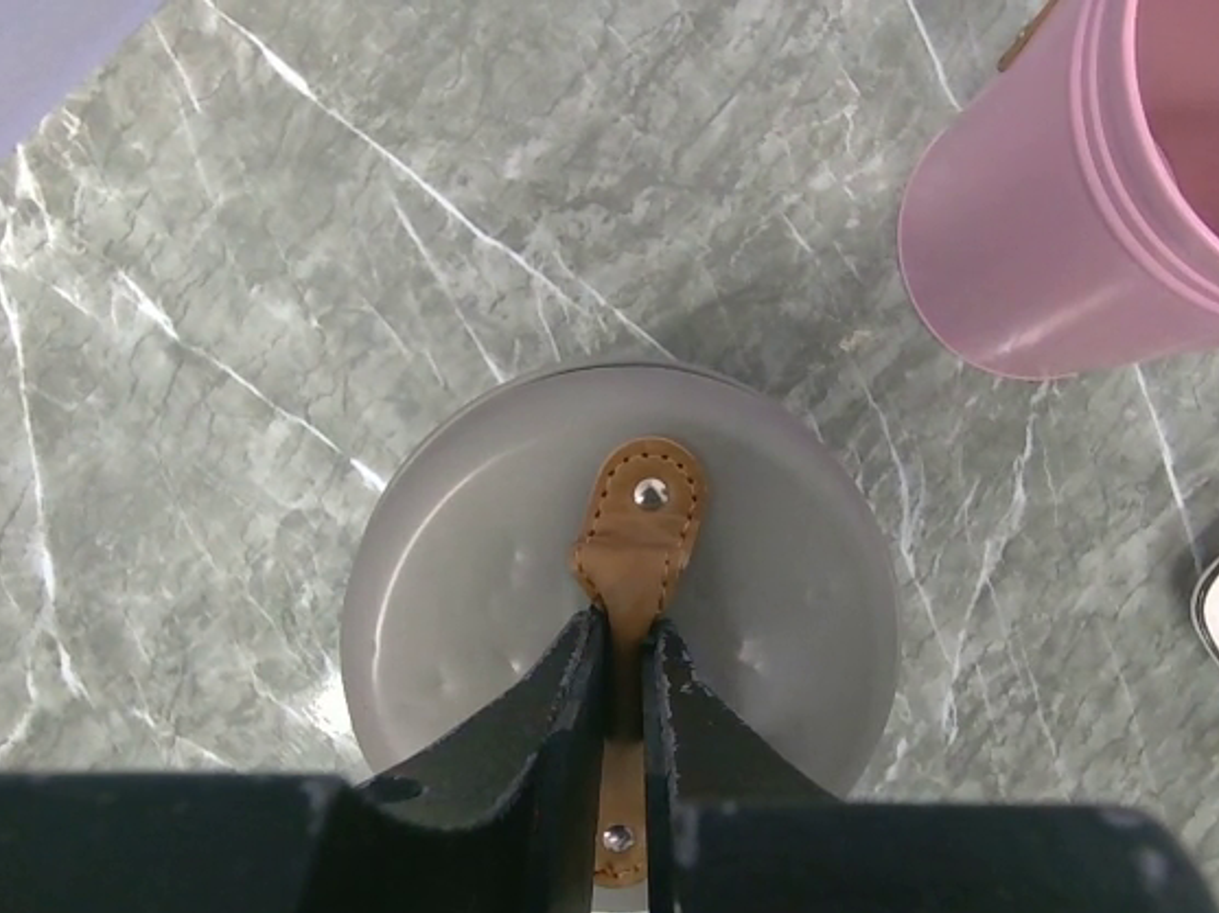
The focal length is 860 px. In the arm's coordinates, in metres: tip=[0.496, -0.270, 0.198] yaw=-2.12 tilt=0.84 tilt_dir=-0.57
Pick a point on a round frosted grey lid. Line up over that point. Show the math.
Round frosted grey lid: at (458, 625)
Going straight down, the gripper lands at: (640, 556)
Offset right in the image ≈ -0.031 m
Offset up in the image ≈ 0.000 m
Image right, in the arm's axes = (cos(yaw), sin(yaw)) = (cos(-2.12), sin(-2.12)) = (-0.522, -0.853)
Image up, in the arm's axes = (-sin(yaw), cos(yaw)) = (0.853, -0.522)
Move = offset right * image right + offset up * image up = -0.031 * (-0.522, -0.853) + 0.000 * (0.853, -0.522) = (0.016, 0.026) m
Target = tip + move = (0.496, -0.270) + (0.016, 0.026) = (0.512, -0.244) m
Distance to move = sqrt(0.016^2 + 0.026^2) = 0.031 m
Lined up to begin with (within 0.02 m)? 0.031 >= 0.02, so no
